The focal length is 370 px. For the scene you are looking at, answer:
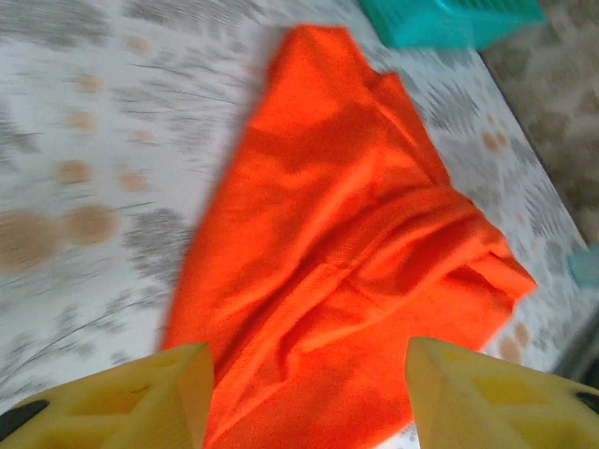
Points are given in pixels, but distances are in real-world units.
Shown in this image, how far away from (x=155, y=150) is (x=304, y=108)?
0.139 metres

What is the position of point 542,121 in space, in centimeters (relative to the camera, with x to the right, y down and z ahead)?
(45.1, -19.6, 67.9)

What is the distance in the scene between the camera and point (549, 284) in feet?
1.701

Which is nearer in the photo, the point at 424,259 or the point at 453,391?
the point at 453,391

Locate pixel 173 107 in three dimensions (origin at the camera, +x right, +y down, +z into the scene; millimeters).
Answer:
(-110, -101, 309)

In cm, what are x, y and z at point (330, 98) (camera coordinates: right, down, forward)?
(2.7, -12.2, 35.2)

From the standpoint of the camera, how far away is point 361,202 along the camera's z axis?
329 mm

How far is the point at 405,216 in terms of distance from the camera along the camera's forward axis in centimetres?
32.0

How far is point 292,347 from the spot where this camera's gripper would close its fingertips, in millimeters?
186

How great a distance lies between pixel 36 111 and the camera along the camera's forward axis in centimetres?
25.2

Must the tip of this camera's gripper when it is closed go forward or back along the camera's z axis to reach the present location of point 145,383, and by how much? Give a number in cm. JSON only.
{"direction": "back", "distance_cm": 2.2}

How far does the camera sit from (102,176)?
0.259 meters

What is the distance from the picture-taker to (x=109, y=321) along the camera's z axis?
23.0 cm

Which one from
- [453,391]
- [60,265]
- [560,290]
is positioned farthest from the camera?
[560,290]

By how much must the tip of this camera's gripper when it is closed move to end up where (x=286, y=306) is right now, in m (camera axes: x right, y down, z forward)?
(-0.014, 0.027, 0.181)

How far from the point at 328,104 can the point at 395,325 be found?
0.214 meters

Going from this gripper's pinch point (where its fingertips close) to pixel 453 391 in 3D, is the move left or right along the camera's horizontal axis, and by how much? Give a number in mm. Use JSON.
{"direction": "right", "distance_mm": 25}

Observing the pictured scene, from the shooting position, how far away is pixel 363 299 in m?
0.278

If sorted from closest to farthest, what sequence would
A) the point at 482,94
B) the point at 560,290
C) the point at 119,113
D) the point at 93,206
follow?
the point at 93,206 → the point at 119,113 → the point at 560,290 → the point at 482,94

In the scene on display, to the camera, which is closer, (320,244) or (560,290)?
(320,244)

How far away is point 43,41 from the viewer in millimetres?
272

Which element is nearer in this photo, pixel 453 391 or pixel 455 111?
pixel 453 391

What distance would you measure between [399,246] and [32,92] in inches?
11.73

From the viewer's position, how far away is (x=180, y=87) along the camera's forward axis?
319 mm

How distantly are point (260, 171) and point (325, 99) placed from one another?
10.4cm

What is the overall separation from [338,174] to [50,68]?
235 mm

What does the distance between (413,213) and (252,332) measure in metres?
0.173
